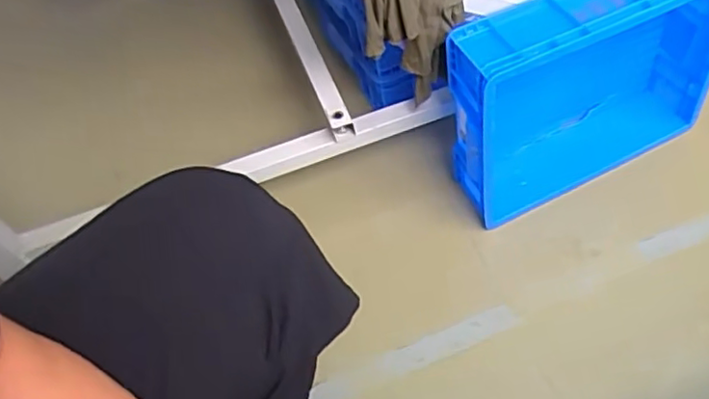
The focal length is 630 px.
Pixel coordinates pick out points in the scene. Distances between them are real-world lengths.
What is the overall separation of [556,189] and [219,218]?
64.6 cm

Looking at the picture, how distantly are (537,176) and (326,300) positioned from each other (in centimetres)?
52.7

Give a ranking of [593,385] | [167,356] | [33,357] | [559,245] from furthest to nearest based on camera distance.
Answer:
[559,245], [593,385], [167,356], [33,357]

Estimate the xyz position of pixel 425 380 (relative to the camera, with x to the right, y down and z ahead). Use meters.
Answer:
(0.095, 0.239, 0.819)

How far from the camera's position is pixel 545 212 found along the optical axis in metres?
0.928

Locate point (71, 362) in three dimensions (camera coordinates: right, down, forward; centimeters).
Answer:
(-16.8, 9.9, 40.4)

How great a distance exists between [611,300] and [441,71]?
404mm

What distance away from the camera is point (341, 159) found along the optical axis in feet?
3.355

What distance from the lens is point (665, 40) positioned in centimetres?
93.2

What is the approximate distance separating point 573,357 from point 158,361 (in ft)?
1.869

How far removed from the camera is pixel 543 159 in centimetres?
97.6

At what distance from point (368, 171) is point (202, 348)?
0.612 metres

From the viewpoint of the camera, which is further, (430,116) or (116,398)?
(430,116)

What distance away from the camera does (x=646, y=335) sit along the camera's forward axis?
0.808 m

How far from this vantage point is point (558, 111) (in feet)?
3.263

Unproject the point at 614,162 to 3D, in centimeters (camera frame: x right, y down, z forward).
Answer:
(42.0, -6.0, 96.6)

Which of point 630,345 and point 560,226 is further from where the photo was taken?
point 560,226

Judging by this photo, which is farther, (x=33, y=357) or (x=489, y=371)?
(x=489, y=371)

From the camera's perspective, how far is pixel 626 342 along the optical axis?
0.807 metres

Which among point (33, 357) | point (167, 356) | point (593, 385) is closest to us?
point (33, 357)

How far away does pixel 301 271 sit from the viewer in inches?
19.22

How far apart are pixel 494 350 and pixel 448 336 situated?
65mm

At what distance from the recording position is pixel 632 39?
94.1cm
